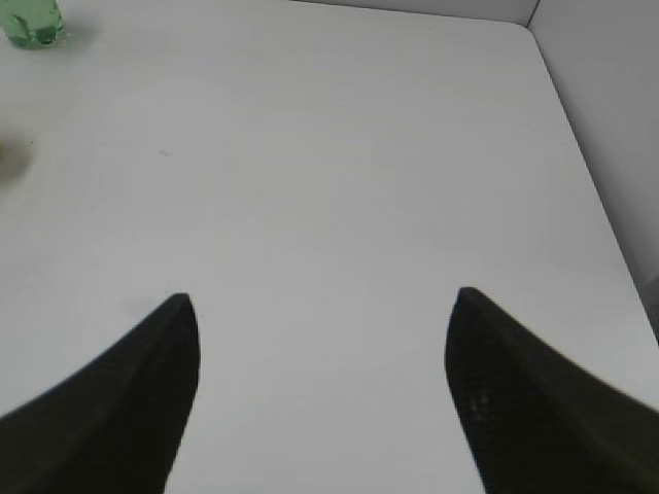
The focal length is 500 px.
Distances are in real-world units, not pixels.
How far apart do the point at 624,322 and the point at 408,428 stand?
0.643 feet

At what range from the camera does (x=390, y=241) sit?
0.421 metres

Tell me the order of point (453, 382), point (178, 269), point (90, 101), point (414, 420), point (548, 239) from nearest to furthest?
point (453, 382) < point (414, 420) < point (178, 269) < point (548, 239) < point (90, 101)

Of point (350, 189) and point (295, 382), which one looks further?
point (350, 189)

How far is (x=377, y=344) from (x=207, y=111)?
28.4 cm

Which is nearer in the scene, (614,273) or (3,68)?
(614,273)

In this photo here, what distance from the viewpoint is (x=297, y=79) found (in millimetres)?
539

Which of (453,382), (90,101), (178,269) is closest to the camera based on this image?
(453,382)

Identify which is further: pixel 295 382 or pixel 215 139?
pixel 215 139

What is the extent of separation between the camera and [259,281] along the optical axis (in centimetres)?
38.9

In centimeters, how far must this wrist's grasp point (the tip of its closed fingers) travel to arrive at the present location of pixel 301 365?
24.1

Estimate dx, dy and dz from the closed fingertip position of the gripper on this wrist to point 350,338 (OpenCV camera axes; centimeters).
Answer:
(1.5, 5.4, 24.6)

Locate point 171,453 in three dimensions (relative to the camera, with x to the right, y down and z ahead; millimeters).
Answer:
(-32, 45, 102)

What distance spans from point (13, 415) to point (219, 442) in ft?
0.886

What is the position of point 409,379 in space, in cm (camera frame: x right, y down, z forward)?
(5.4, 10.5, 35.2)

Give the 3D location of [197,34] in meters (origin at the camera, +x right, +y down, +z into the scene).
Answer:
(-0.151, -0.218, 0.572)

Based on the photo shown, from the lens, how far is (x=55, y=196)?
421 millimetres

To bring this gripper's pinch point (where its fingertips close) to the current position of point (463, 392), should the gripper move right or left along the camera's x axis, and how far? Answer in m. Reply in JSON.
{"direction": "right", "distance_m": 0.030}

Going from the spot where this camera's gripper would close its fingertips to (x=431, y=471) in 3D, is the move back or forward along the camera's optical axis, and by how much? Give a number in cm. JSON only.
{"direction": "forward", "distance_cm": 19.6}

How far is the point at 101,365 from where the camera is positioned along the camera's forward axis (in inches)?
3.36

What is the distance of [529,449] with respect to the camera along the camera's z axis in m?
0.083

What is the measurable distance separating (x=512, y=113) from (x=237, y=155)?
291 mm

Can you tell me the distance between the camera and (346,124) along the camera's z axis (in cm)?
50.4

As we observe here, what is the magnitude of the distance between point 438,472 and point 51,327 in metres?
0.276

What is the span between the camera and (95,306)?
366 mm

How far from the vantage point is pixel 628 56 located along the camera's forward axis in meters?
0.469

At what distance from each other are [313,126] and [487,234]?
196mm
